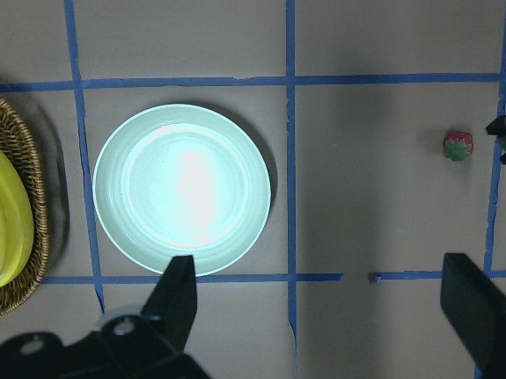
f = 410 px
Looking at the image, how far left or right of the fingertips is the plate seen at [180, 185]?
a) 14 centimetres to the left b) 14 centimetres to the right
a
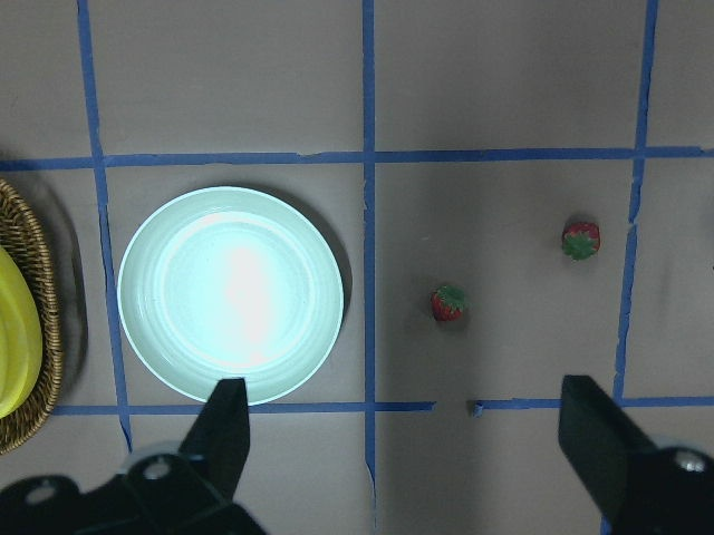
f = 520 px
Looking at the image, how far left or right of the fingertips is the plate seen at [231, 283]?
a) 14 centimetres to the left b) 14 centimetres to the right
a
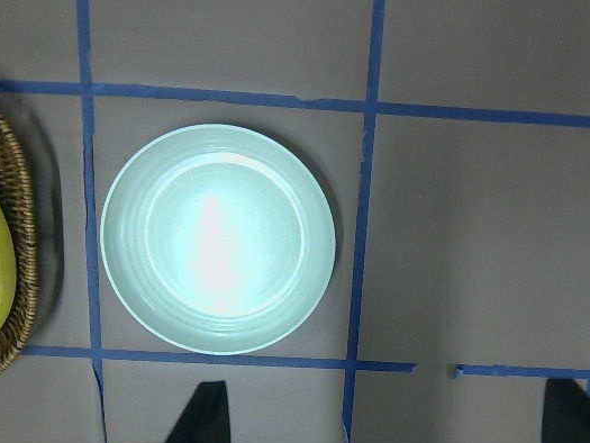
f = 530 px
Looking at the image, how far left or right of the fingertips is the plate seen at [219, 235]?
a) 13 centimetres to the left b) 13 centimetres to the right
a
